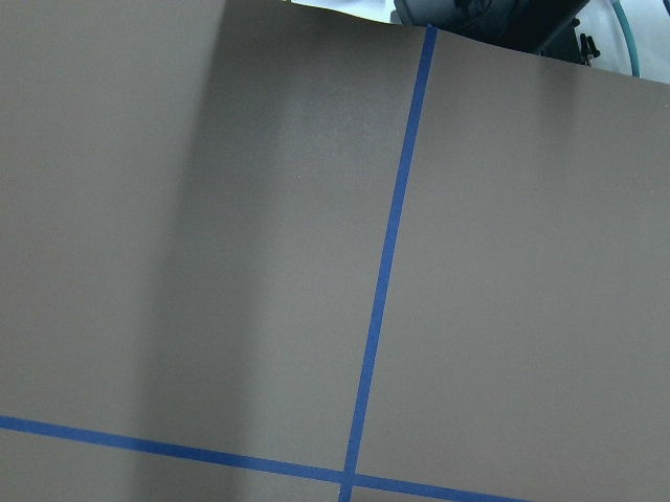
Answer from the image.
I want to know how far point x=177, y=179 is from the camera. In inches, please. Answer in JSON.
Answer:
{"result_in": 16}
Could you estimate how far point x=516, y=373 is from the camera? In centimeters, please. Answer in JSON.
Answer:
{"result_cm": 43}
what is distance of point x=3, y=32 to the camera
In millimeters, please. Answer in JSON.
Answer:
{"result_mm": 413}
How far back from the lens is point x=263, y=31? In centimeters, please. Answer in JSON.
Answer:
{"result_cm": 43}
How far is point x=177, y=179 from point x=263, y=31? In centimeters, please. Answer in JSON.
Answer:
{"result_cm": 15}
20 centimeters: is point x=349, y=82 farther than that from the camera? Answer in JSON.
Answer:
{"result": true}
